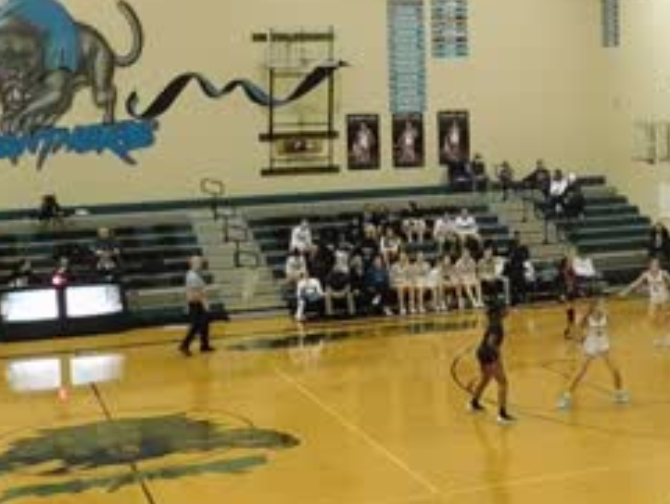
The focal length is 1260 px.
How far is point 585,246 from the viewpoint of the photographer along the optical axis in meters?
25.6

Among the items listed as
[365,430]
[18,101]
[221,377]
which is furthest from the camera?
[18,101]

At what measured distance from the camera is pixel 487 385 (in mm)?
15377

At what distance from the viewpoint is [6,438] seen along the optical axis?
14463 mm

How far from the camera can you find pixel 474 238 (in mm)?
24638

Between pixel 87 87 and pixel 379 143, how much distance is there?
6.12 m

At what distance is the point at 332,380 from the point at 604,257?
10232mm

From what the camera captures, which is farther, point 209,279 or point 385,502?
point 209,279

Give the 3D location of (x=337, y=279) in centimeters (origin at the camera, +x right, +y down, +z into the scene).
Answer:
(7, 49, 2268)

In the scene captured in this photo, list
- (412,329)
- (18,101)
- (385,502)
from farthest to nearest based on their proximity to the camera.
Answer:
(18,101) → (412,329) → (385,502)

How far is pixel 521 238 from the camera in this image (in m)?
25.6

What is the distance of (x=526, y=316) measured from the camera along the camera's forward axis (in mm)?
21839

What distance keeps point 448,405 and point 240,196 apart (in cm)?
1262

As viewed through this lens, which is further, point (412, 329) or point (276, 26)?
point (276, 26)

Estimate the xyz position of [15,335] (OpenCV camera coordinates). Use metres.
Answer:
(-5.32, 1.37, 22.21)

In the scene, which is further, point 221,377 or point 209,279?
point 209,279

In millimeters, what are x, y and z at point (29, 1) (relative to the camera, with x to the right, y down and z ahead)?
(-5961, -4942, 25432)

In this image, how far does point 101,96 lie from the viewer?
84.6 feet

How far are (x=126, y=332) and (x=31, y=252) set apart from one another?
3.12 metres

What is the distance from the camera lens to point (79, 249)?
2392 cm

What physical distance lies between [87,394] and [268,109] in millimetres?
11090

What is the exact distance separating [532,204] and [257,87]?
6.33 m

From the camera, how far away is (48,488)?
12139 mm
